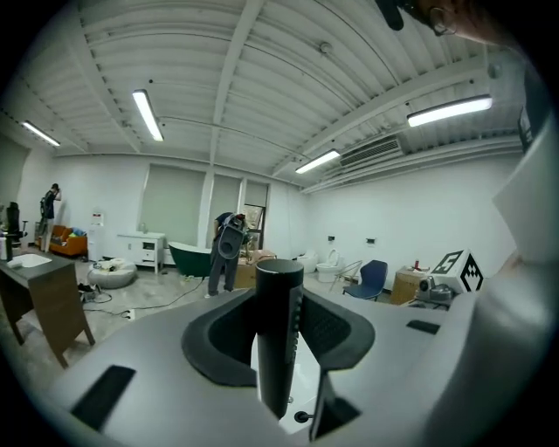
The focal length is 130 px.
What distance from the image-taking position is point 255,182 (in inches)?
153.55

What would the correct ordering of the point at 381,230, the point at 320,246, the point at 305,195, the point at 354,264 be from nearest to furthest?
the point at 381,230 < the point at 354,264 < the point at 320,246 < the point at 305,195

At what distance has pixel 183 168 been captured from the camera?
284.5 centimetres

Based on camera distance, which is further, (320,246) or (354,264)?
(320,246)

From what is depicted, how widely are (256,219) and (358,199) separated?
291.1 cm

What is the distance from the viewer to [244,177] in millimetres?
3614

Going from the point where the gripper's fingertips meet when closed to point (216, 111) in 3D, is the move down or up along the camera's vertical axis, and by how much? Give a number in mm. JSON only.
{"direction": "up", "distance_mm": 1647}

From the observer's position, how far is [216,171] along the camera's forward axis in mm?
3233

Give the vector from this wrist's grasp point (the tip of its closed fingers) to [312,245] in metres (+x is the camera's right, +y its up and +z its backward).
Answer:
(1.187, -0.647, -4.140)

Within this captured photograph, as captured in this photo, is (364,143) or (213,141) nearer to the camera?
(364,143)

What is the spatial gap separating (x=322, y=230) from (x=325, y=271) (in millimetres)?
1427

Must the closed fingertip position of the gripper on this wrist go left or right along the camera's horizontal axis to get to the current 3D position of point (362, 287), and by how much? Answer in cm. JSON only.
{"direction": "right", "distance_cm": 122.1}

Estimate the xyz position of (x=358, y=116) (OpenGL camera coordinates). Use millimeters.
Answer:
(1115, 1473, -1304)

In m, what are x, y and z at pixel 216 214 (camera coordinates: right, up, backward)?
(-1.630, 0.285, -3.370)

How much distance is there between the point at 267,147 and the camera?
2.620m

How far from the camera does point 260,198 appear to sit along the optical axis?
3.981m

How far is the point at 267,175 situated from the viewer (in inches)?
143.43

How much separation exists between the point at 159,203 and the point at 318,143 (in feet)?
12.341

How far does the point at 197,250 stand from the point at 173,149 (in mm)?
2508

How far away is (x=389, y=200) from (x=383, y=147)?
1148 mm

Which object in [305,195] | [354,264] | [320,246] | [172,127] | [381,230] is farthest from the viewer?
[305,195]

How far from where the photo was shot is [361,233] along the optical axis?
2.831m

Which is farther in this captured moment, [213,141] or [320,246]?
[320,246]

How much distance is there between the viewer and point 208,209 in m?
3.186

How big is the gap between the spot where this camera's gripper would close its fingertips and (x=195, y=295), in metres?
2.370

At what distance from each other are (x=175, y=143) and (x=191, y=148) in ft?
1.300

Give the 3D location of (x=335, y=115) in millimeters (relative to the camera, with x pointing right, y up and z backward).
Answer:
(900, 1656, -1546)
